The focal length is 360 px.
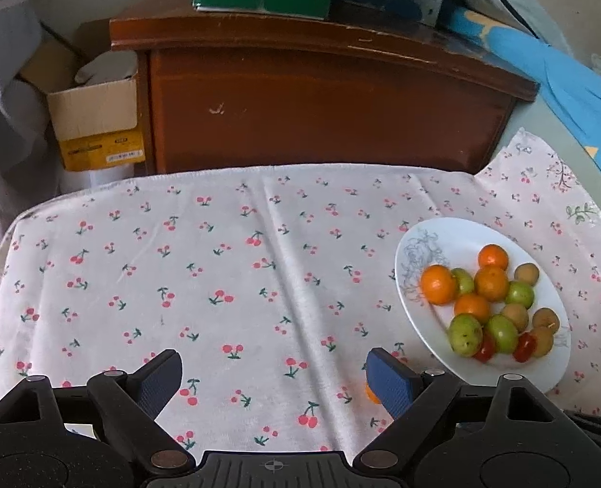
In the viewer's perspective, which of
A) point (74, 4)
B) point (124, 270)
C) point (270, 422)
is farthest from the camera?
point (74, 4)

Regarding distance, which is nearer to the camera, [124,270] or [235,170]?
[124,270]

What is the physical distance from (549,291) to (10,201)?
67.0cm

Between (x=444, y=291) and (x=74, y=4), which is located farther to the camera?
(x=74, y=4)

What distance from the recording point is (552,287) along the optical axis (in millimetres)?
325

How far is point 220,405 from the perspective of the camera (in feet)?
0.68

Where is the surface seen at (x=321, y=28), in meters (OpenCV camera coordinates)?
(0.022, -0.191, 0.276)

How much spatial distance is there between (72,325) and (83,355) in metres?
0.03

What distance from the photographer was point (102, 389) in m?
0.08

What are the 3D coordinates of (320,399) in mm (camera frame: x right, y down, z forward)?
(15, 103, 222)

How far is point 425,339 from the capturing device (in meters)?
0.25

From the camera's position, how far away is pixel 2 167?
0.34m

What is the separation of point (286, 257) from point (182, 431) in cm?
16.5

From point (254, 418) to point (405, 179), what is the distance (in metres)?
0.33

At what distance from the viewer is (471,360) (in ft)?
0.82

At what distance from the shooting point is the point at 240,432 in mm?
197

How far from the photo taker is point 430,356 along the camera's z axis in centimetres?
26.0

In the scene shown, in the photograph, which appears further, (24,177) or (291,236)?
(24,177)

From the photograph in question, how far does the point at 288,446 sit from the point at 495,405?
159mm

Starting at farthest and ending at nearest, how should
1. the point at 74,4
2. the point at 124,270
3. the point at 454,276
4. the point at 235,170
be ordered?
the point at 74,4
the point at 235,170
the point at 454,276
the point at 124,270

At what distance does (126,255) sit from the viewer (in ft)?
0.91

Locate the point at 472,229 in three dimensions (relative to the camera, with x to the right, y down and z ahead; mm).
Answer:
(191, -19, 366)

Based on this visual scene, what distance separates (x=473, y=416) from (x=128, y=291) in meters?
0.25
